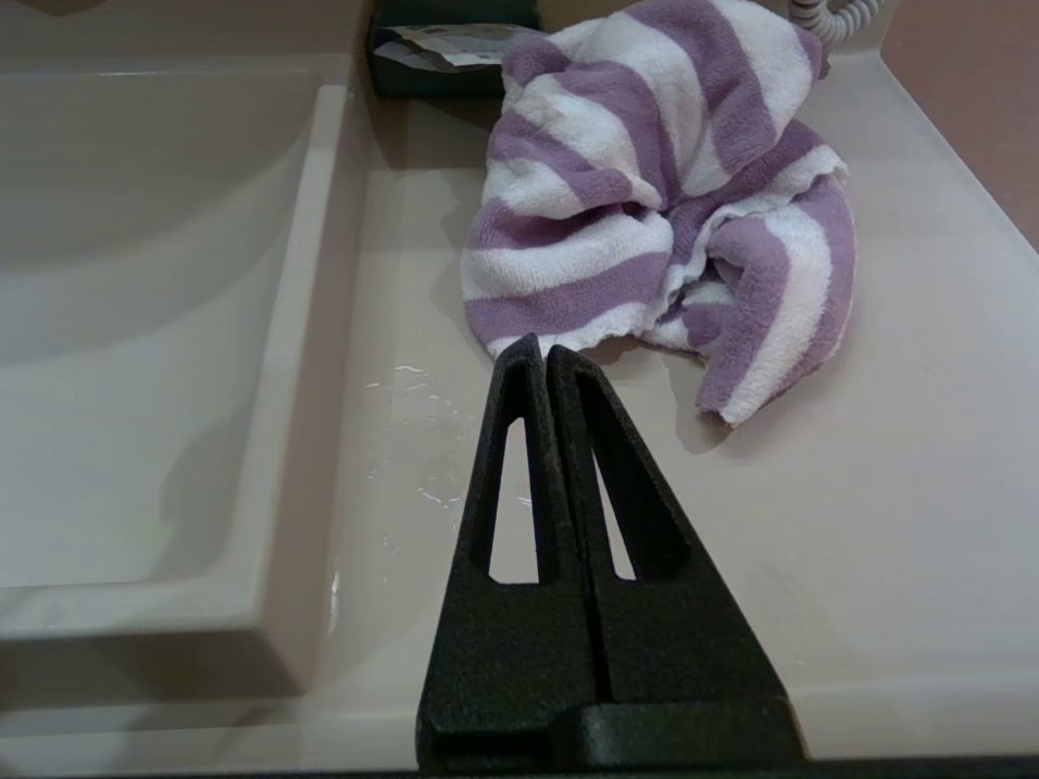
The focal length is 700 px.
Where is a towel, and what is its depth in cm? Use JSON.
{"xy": [663, 225], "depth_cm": 31.4}
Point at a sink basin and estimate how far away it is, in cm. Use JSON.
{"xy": [49, 502], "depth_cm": 32.4}
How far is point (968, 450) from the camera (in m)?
0.28
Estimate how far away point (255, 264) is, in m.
0.38
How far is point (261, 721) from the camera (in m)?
0.23
